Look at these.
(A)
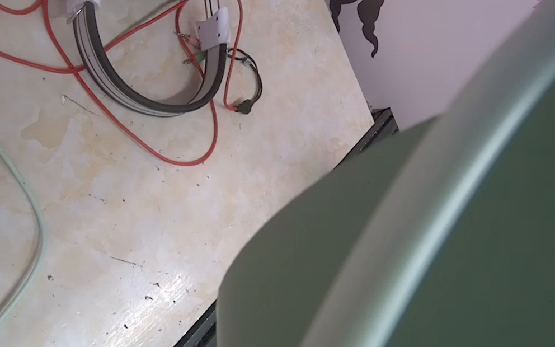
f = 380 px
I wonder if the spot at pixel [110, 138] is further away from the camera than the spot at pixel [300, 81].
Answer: Nope
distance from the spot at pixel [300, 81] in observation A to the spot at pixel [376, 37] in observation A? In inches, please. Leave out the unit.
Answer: 9.8
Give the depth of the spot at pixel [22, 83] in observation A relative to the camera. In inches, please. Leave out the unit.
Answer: 11.4
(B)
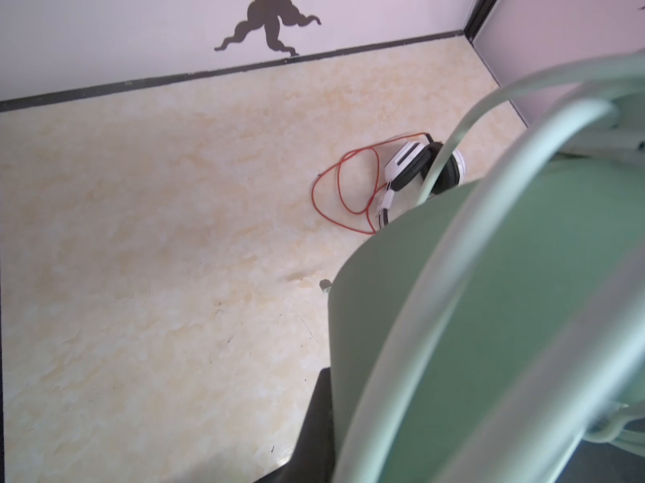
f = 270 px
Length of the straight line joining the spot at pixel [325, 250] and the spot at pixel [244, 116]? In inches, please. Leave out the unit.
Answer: 12.9
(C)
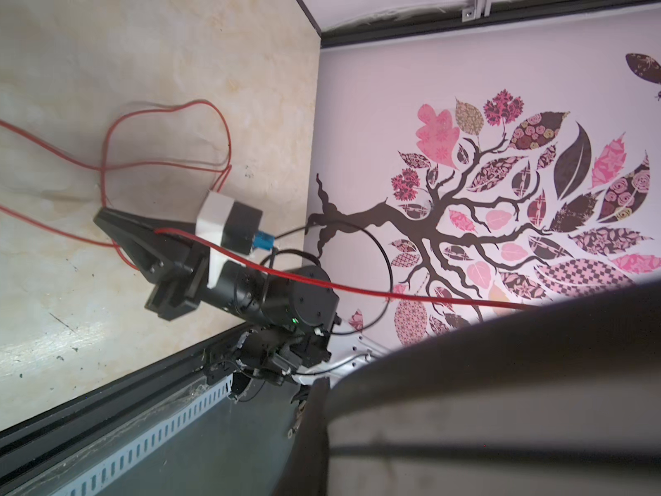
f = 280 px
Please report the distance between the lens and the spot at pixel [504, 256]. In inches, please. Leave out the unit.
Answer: 26.9
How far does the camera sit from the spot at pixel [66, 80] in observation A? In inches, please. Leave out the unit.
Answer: 12.6
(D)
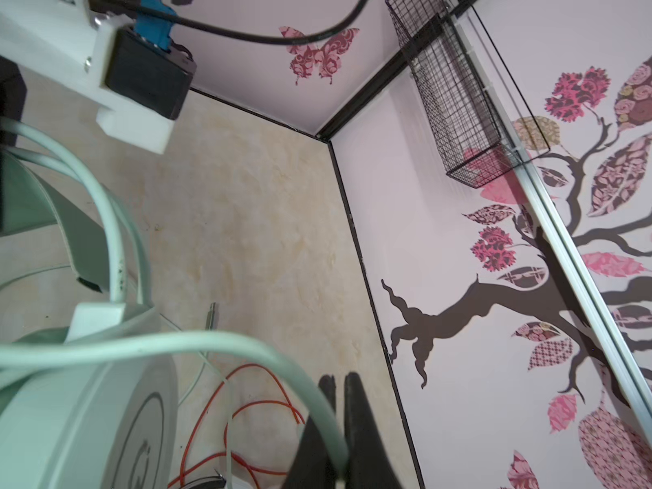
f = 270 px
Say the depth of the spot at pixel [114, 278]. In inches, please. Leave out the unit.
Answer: 4.9
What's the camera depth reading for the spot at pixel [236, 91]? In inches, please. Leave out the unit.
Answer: 26.3
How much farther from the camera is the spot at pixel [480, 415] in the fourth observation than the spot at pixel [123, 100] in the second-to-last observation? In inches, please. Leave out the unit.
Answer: 9.1
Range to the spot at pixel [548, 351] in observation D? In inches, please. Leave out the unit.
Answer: 19.2
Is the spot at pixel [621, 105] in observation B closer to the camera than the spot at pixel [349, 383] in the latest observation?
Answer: Yep
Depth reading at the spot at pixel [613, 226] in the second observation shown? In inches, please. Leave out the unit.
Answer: 1.8
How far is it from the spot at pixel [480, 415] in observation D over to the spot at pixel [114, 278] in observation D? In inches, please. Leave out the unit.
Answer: 27.0
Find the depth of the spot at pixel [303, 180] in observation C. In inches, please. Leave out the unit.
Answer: 30.4
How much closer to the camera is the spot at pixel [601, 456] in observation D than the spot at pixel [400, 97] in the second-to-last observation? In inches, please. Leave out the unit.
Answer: 12.3
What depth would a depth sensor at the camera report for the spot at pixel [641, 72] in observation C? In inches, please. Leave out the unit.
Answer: 22.1
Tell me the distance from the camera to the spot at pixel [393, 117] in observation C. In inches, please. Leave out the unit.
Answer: 30.1
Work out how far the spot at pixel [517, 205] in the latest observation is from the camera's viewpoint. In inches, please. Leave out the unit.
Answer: 20.3
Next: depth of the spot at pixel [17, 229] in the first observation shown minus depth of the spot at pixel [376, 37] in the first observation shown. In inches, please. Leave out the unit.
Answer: -19.6
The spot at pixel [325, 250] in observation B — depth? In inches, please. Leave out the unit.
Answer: 20.1
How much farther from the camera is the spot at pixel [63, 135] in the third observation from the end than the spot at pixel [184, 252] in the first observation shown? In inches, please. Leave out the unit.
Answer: 6.1
